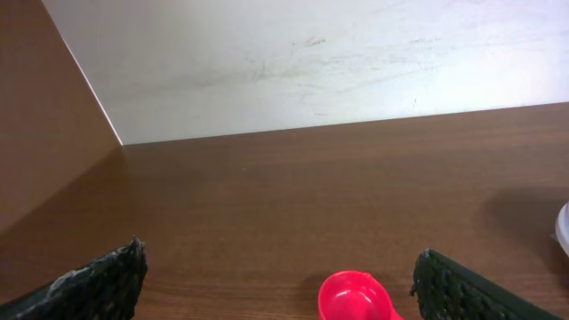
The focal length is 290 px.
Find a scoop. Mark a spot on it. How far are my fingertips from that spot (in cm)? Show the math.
Where the fingertips would meet: at (282, 263), depth ≈ 9.5 cm
Scoop: at (354, 299), depth ≈ 25.9 cm
Forward = object depth − fingertip depth = 25.9 − 9.5 = 16.4 cm
Right of the fingertips ≈ 6.3 cm
Down from the fingertips ≈ 9.1 cm
Total distance = √(forward² + right² + down²) = √(16.4² + 6.3² + 9.1²) = 19.8 cm
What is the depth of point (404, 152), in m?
0.474
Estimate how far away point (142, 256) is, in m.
0.094
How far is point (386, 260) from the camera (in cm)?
29.6
